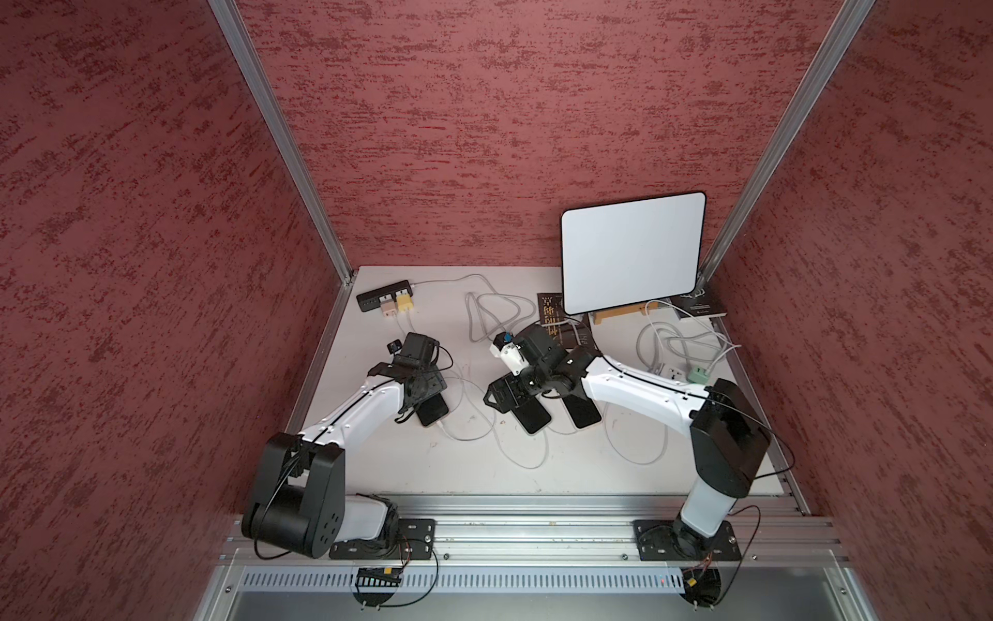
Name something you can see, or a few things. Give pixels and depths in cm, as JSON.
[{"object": "small black booklet", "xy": [703, 302], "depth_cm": 115.1}, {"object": "black power strip", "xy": [370, 300], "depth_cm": 111.8}, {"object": "wooden panel stand", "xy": [642, 308], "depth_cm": 107.7}, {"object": "aluminium front rail", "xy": [485, 531], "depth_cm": 76.4}]
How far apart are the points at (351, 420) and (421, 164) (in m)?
0.70
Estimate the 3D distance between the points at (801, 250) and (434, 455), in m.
0.97
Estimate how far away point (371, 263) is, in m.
1.25
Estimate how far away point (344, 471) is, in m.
0.45
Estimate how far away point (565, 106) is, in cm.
85.9
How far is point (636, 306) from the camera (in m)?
1.08
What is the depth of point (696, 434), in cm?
46.0
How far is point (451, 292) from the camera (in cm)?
116.7
